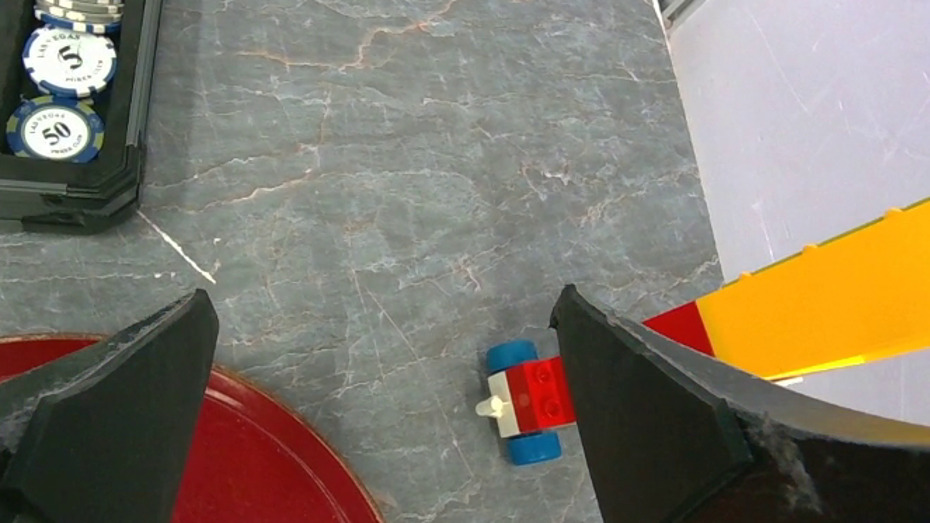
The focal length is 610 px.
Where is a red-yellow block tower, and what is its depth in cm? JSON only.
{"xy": [839, 283], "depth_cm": 17.2}
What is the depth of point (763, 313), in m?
0.195
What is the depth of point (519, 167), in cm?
40.9
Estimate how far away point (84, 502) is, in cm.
8.6
